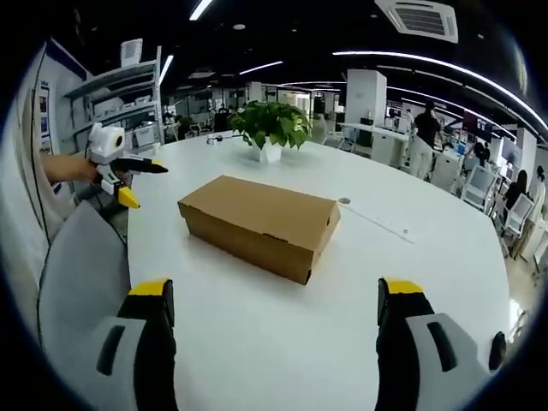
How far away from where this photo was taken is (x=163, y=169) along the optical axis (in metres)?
0.35

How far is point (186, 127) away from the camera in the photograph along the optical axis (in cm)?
478.5

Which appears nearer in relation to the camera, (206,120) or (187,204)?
(187,204)

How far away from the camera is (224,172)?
28.96 inches

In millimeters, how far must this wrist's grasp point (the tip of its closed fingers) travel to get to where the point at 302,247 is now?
115

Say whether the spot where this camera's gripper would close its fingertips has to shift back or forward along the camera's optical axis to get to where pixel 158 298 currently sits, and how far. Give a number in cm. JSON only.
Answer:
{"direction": "back", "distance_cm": 5.6}

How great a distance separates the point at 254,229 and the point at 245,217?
3.7 cm

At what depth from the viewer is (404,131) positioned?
3847 millimetres

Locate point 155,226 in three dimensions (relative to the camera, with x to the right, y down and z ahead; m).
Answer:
(-0.328, 0.066, 0.413)

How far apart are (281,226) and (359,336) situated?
0.715ft

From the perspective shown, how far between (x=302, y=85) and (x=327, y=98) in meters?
1.04

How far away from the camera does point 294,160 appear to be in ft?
2.83

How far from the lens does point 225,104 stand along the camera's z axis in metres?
5.98

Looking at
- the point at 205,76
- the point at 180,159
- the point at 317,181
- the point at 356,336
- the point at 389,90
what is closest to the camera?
the point at 356,336

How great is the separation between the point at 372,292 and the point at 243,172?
627mm

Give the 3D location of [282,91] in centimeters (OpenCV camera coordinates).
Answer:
(29.2, -408.7, 572.9)

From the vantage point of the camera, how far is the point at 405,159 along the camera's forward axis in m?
2.32

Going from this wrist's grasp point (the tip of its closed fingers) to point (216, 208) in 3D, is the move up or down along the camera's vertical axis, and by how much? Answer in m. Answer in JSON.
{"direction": "up", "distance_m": 0.044}

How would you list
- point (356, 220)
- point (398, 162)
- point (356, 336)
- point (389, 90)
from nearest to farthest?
1. point (356, 336)
2. point (356, 220)
3. point (398, 162)
4. point (389, 90)

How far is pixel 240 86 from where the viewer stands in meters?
5.86

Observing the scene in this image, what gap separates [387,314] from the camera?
6.5cm

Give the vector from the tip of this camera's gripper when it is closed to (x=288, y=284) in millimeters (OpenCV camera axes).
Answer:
(11, 86, 159)

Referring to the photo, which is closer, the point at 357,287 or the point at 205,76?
the point at 357,287

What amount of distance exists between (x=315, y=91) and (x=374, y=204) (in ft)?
21.51

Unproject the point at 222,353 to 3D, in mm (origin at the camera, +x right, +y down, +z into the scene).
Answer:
(-73, 208, 176)

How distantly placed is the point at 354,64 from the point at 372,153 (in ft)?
11.60

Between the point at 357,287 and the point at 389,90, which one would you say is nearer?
the point at 357,287
